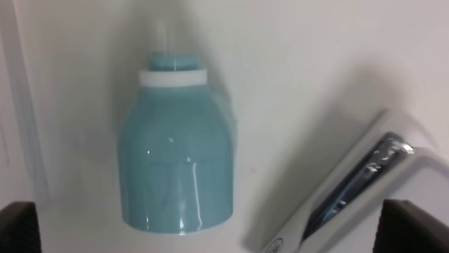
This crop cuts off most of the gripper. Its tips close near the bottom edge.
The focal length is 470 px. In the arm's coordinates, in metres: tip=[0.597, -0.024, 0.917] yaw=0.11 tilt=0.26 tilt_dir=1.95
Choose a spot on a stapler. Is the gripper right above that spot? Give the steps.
Stapler: pixel (354, 227)
Where the gripper would land: (220, 150)
Offset right in the image: about 0.068 m
Offset up in the image: about -0.041 m
Image right, in the arm's axes = (cos(yaw), sin(yaw)) = (cos(0.11), sin(0.11)) = (0.994, 0.110)
Image up, in the arm's axes = (-sin(yaw), cos(yaw)) = (-0.110, 0.994)
Move = offset right * image right + offset up * image up = 0.068 * (0.994, 0.110) + (-0.041) * (-0.110, 0.994) = (0.072, -0.033) m
New position = tip + move = (0.597, -0.024) + (0.072, -0.033) = (0.669, -0.057) m
Distance to move = sqrt(0.072^2 + (-0.033)^2) = 0.079 m
Lined up (within 0.02 m)? 0.079 >= 0.02, so no
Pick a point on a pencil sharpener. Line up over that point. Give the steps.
Pencil sharpener: pixel (173, 164)
Where the gripper would land: (220, 150)
Offset right in the image: about -0.021 m
Offset up in the image: about -0.004 m
Image right, in the arm's axes = (cos(yaw), sin(yaw)) = (cos(0.11), sin(0.11)) = (0.994, 0.110)
Image up, in the arm's axes = (-sin(yaw), cos(yaw)) = (-0.110, 0.994)
Move = offset right * image right + offset up * image up = -0.021 * (0.994, 0.110) + (-0.004) * (-0.110, 0.994) = (-0.020, -0.006) m
New position = tip + move = (0.597, -0.024) + (-0.020, -0.006) = (0.577, -0.030) m
Distance to move = sqrt((-0.020)^2 + (-0.006)^2) = 0.021 m
Lined up already (within 0.02 m)? 0.021 >= 0.02, so no
